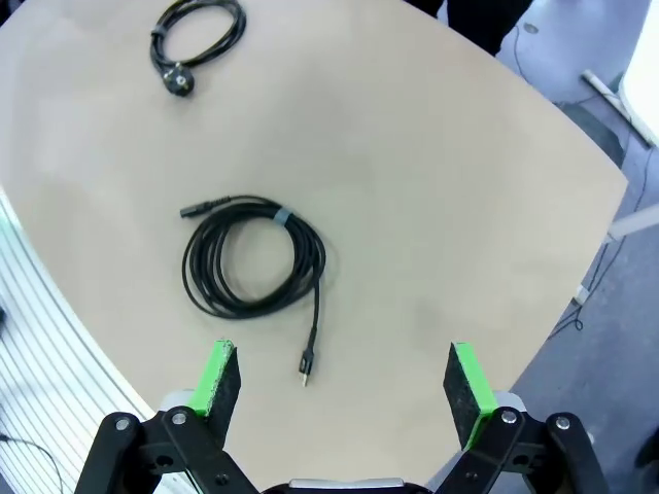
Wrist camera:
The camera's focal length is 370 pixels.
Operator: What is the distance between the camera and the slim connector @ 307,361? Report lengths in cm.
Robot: Approx. 34.9 centimeters
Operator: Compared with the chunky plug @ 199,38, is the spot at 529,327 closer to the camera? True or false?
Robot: True
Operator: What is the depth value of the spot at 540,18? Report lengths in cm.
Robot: Approx. 145.3 centimeters
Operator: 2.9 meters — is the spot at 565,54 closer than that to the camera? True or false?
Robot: True
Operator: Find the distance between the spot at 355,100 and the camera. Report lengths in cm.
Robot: Approx. 40.5 centimeters
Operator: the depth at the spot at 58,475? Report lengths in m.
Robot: Approx. 0.471 meters
